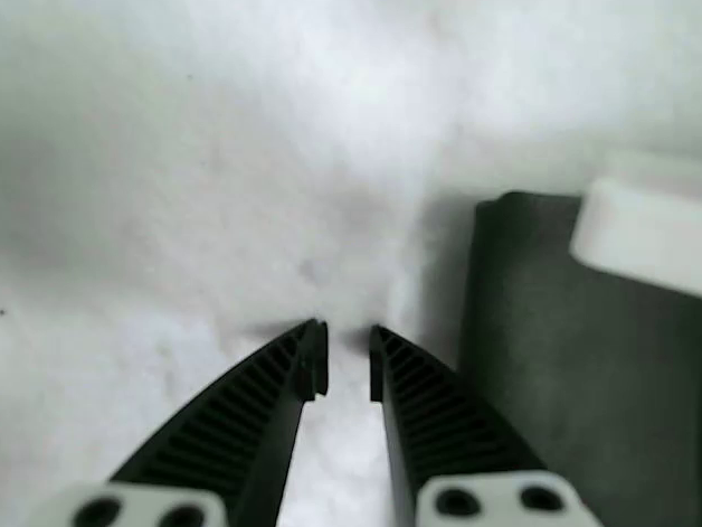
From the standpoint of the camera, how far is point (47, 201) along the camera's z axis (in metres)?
0.104

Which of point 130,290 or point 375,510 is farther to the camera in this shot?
point 375,510

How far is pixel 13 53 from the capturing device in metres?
0.088

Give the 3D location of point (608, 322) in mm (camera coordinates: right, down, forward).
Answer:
(55, 13, 108)

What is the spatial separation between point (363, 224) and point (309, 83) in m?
0.031

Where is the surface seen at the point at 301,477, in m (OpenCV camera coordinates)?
(-0.014, 0.061, 0.145)

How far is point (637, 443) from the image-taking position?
12.4cm

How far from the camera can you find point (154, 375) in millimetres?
127

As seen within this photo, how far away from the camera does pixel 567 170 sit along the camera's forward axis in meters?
0.102

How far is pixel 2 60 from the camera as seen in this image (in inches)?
3.49

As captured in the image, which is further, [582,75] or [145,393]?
[145,393]

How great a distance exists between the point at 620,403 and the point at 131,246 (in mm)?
116

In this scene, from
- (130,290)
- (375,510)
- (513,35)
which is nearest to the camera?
(513,35)

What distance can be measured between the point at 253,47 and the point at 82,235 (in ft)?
0.180

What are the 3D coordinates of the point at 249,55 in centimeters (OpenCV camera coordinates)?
(-1.8, -3.6, 8.9)

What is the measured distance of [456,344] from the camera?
0.118 meters

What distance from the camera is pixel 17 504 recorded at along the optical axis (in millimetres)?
151

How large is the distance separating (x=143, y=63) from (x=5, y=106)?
27 mm

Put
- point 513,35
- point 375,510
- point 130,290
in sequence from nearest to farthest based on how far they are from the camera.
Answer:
1. point 513,35
2. point 130,290
3. point 375,510

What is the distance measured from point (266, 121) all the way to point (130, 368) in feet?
0.239

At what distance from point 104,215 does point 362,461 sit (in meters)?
0.093

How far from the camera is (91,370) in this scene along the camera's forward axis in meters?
0.127
